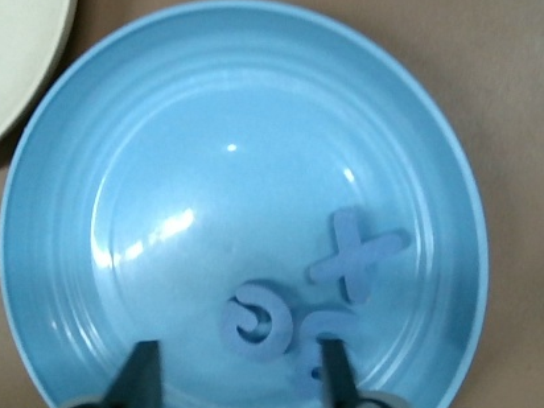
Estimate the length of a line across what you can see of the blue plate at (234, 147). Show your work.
Physical size ≈ 20.0 cm
Edges: (0, 245), (486, 245)
Apparent size = 486 - 0 = 486 px
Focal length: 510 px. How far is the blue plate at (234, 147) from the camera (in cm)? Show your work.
Depth = focal length · physical size / apparent size = 510 · 20.0 / 486 = 21.0 cm
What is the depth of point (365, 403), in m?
0.116
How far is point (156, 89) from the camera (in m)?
0.225
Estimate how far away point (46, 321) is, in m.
0.228
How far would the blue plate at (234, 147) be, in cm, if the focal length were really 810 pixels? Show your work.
Depth = focal length · physical size / apparent size = 810 · 20.0 / 486 = 33.3 cm
